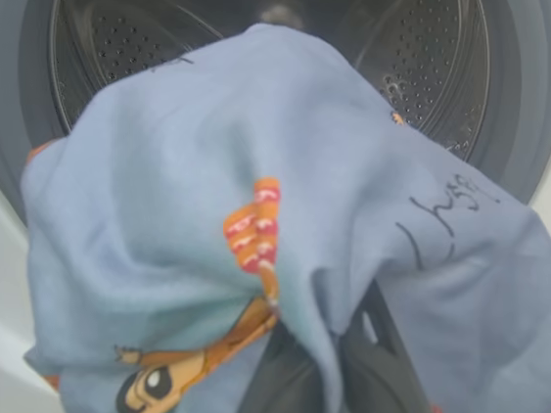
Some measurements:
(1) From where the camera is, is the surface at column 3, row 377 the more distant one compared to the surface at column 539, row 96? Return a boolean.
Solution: true
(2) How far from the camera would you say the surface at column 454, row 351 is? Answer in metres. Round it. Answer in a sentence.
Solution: Looking through the camera, the surface at column 454, row 351 is about 0.11 m away.
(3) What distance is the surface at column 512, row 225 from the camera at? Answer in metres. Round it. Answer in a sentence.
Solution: The distance between the lens and the surface at column 512, row 225 is 0.11 m.
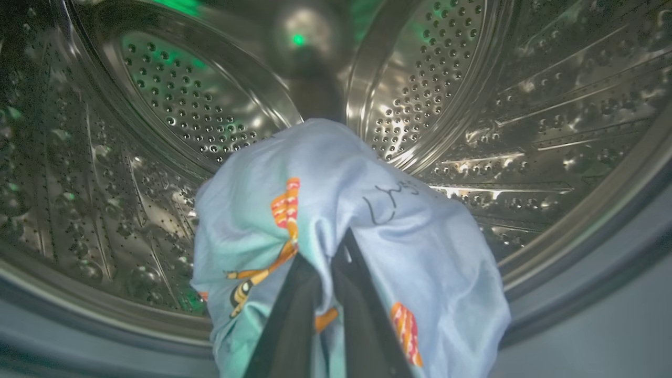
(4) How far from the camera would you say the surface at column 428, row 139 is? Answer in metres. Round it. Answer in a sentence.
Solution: Looking through the camera, the surface at column 428, row 139 is about 0.34 m away.
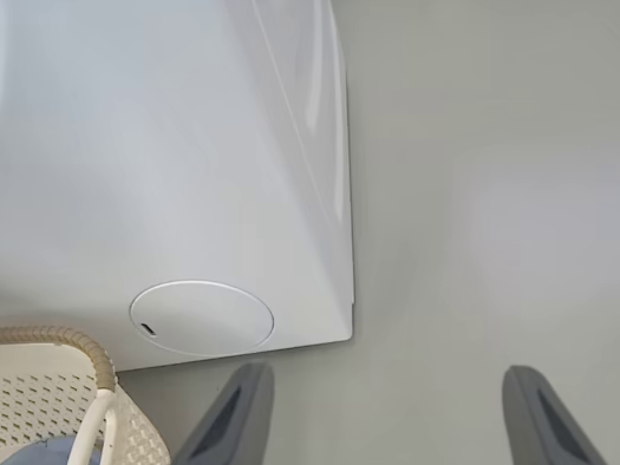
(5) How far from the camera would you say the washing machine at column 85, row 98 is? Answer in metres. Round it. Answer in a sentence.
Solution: Looking through the camera, the washing machine at column 85, row 98 is about 0.30 m away.
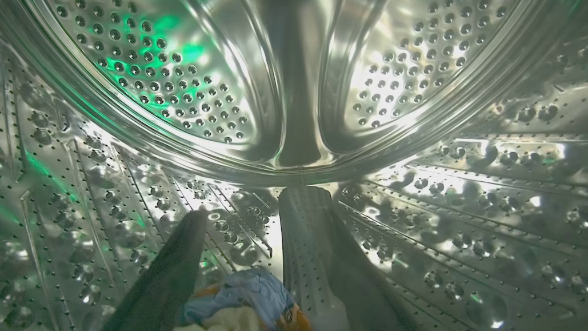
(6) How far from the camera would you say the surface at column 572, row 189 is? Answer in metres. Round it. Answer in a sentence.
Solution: Looking through the camera, the surface at column 572, row 189 is about 0.20 m away.
